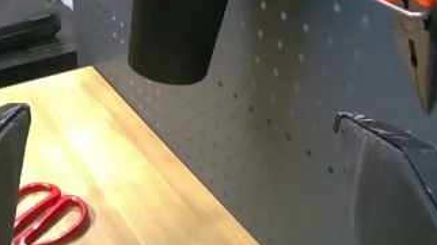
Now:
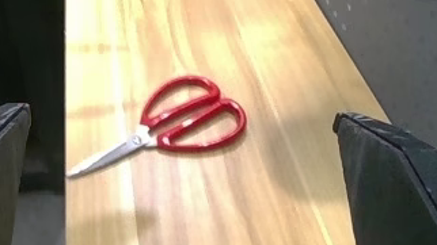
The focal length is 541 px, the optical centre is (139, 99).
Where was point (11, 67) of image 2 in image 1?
out of view
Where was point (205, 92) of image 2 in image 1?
[47, 194]
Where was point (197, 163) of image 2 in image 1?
out of view
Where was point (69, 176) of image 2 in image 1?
out of view
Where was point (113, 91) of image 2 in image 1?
out of view
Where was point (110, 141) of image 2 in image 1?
out of view
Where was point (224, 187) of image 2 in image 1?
out of view
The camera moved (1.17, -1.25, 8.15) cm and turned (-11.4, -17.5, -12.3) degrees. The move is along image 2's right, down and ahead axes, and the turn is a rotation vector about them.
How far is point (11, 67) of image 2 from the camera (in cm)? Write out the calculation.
In image 1: out of view, so can't triangulate
Estimated depth ≈ 105.7 cm
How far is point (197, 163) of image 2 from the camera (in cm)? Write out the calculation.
In image 1: out of view, so can't triangulate
Estimated depth ≈ 44.8 cm
